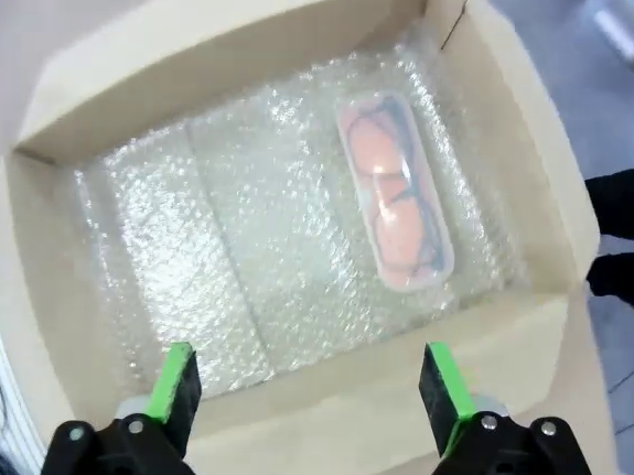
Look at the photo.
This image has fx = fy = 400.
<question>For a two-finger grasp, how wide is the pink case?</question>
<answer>approximately 5.9cm</answer>
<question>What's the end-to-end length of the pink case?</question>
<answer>approximately 15.7cm</answer>
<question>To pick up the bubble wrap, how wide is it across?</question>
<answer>approximately 23.5cm</answer>
